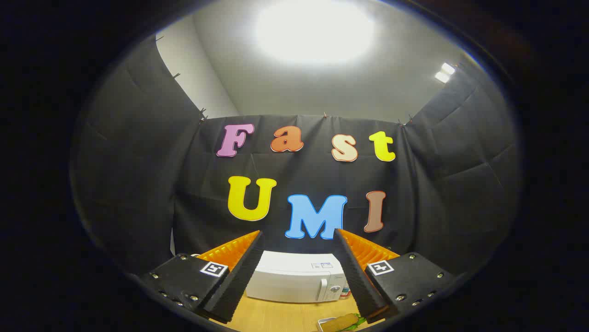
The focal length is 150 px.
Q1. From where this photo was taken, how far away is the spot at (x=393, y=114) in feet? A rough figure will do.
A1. 7 feet.

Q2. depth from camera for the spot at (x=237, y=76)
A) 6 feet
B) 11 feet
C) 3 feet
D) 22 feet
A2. A)

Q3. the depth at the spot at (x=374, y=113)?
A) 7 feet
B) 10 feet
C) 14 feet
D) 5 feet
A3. A)

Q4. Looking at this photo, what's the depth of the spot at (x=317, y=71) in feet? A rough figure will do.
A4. 5 feet.

